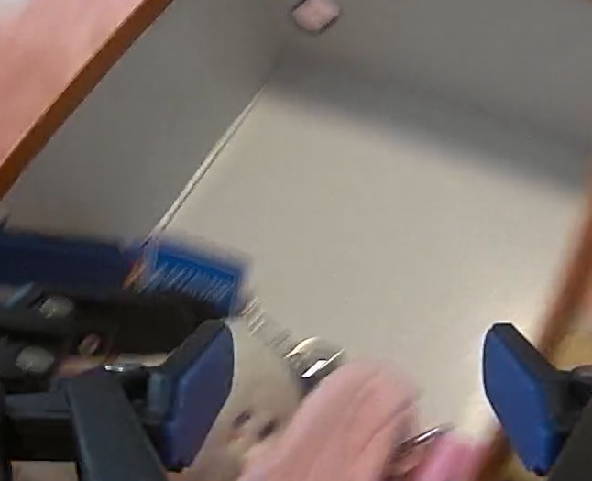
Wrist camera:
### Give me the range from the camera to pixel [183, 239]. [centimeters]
approximately 35.8 cm

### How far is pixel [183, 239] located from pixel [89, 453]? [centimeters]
approximately 28.5 cm

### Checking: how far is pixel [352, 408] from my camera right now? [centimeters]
approximately 21.5 cm

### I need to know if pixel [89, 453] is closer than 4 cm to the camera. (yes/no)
no

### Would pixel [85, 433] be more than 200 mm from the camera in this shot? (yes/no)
no

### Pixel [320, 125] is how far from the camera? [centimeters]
approximately 37.8 cm

